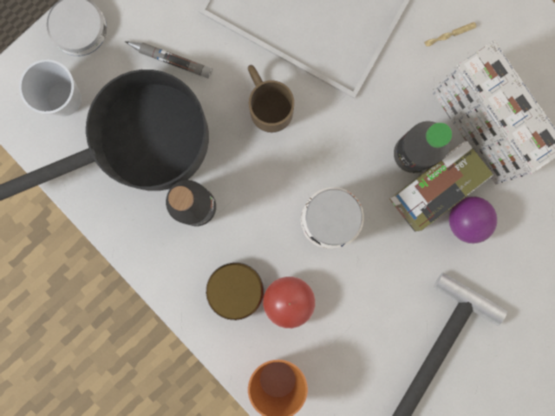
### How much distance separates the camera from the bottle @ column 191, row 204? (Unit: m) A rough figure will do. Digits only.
1.2

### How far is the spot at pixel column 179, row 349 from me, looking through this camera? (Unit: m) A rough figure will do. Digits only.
2.2

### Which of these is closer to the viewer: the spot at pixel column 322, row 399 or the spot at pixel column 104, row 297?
spot at pixel column 322, row 399

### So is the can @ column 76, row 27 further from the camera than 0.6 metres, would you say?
yes

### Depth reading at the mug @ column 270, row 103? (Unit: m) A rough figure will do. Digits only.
1.4

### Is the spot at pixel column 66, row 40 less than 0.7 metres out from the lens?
no

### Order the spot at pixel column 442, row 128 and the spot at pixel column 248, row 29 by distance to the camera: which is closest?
spot at pixel column 442, row 128

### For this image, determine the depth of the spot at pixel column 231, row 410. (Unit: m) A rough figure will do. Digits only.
2.2

